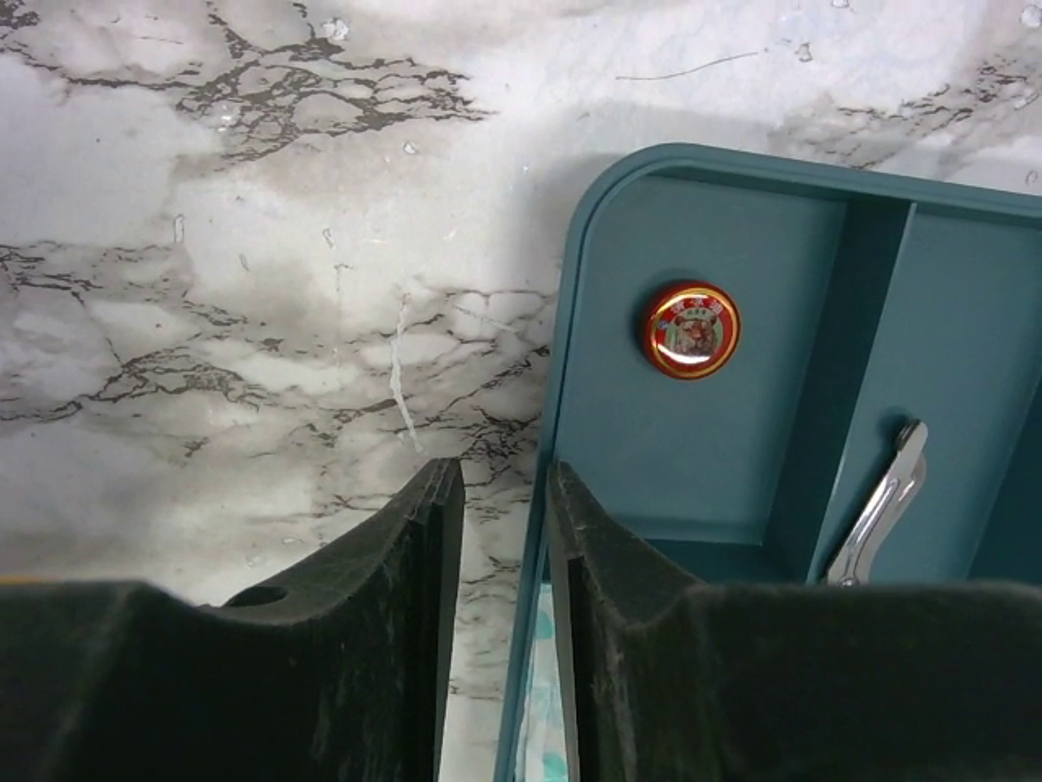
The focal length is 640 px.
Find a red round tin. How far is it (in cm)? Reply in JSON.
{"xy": [692, 329], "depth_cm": 16.7}
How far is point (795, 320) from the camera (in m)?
0.18
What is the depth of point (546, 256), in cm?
16.4
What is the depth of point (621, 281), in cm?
16.7
